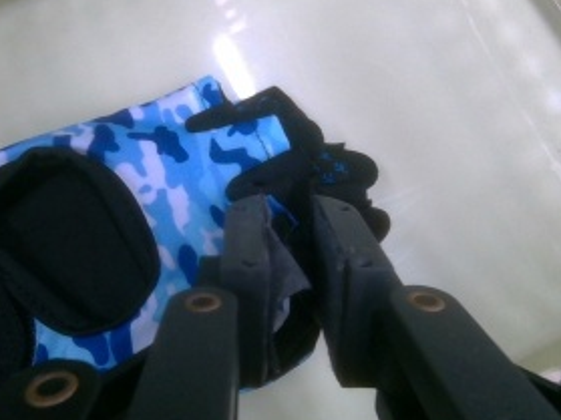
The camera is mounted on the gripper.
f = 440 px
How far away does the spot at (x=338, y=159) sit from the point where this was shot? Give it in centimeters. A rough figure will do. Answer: Approximately 12 centimeters.
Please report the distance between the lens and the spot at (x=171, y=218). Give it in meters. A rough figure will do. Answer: Close to 0.11 meters.
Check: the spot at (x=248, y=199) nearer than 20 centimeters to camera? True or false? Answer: True.
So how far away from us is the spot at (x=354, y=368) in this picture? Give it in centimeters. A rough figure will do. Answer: Somewhere near 7 centimeters.
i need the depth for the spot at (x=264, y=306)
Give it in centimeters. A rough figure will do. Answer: About 7 centimeters from the camera.
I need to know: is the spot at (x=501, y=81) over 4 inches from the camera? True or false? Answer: True.
